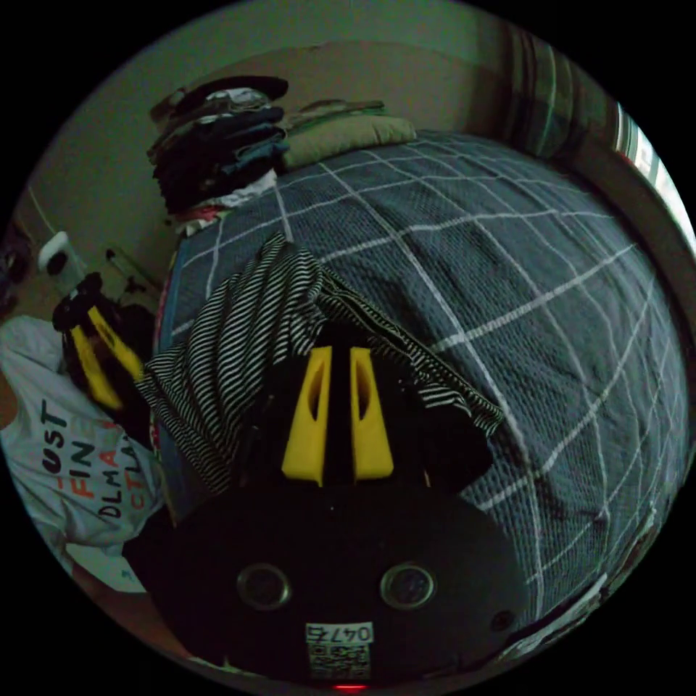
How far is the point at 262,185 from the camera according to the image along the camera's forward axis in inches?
25.53

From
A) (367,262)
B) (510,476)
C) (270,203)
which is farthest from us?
(270,203)

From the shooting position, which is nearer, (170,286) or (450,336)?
(450,336)

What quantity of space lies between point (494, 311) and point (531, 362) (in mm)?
127

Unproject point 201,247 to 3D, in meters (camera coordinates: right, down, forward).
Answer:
(-0.523, -0.377, 0.554)

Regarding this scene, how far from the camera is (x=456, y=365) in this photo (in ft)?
1.024

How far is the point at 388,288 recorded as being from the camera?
0.387 m

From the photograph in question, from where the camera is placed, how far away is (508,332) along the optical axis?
1.070 feet

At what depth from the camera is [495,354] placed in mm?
315

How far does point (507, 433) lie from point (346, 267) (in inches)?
17.65

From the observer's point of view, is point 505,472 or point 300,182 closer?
point 505,472

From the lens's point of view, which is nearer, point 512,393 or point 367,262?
point 512,393

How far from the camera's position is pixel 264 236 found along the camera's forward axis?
1.691ft

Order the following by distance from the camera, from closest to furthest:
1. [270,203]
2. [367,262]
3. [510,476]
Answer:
[510,476]
[367,262]
[270,203]

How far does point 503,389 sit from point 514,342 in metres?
0.102

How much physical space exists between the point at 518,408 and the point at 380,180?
0.797 metres

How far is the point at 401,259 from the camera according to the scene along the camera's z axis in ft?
1.356

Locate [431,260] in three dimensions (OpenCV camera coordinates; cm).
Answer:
(18.3, -20.4, 40.0)

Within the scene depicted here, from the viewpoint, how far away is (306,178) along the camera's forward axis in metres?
0.658

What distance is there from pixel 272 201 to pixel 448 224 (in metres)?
0.616

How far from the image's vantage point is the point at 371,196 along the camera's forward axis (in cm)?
52.7

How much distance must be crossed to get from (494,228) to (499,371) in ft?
1.387

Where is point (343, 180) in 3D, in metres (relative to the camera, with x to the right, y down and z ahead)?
(-0.020, -0.654, 0.606)
